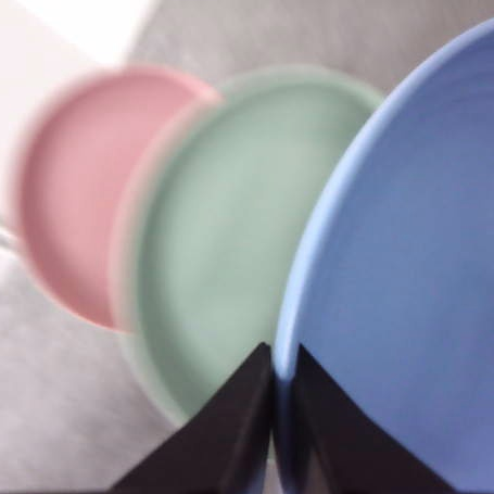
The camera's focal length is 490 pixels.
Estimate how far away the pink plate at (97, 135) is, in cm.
34.5
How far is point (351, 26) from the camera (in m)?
0.51
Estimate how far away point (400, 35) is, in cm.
46.0
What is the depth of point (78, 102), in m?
0.34
